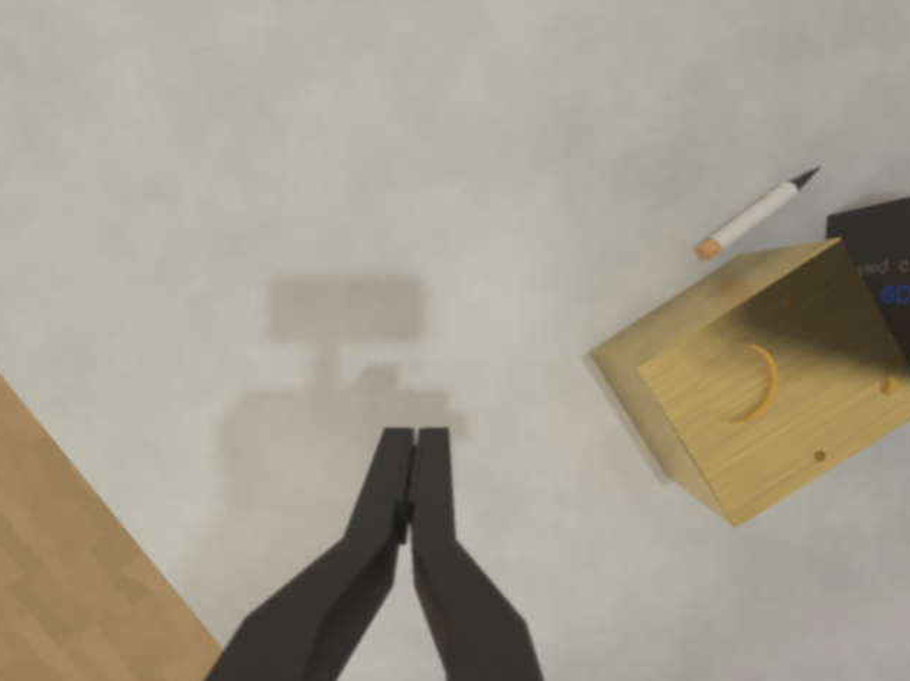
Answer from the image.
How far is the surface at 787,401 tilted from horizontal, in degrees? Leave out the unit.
0

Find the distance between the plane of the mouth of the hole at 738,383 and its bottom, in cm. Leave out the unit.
0.4

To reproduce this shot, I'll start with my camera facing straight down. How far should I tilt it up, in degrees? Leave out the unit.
5

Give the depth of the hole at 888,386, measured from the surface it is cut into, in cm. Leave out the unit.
0.3

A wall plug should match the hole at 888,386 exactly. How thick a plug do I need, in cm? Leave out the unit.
0.9

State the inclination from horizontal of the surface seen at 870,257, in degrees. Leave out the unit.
90

